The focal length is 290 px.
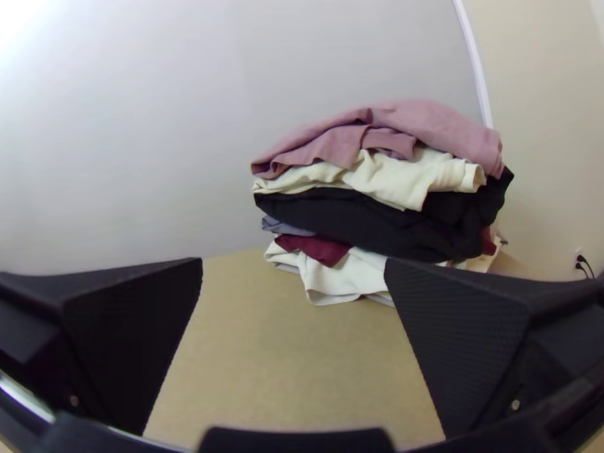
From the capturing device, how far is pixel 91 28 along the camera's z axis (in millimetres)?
459

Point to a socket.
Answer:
[578,252]

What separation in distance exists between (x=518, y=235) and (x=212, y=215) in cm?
86.9

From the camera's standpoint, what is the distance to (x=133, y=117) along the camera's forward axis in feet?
1.834

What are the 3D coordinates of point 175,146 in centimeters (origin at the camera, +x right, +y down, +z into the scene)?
(-28.7, -17.6, 59.1)

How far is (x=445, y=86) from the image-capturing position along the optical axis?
1.900ft

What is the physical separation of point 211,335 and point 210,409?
0.120 metres

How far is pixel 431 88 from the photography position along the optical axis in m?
0.580

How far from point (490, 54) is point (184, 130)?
0.788 meters

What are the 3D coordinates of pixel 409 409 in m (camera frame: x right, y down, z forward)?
(0.081, 0.143, 0.177)

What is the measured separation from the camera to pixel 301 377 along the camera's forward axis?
9.53 inches

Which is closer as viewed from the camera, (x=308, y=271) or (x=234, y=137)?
(x=308, y=271)

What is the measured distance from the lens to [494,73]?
21.35 inches

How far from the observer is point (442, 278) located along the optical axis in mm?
69

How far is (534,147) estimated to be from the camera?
612 millimetres

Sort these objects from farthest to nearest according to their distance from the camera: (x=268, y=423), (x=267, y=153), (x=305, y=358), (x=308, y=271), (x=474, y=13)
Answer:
(x=474, y=13)
(x=267, y=153)
(x=308, y=271)
(x=305, y=358)
(x=268, y=423)

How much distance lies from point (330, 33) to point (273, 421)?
674 millimetres

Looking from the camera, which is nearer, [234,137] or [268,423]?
[268,423]
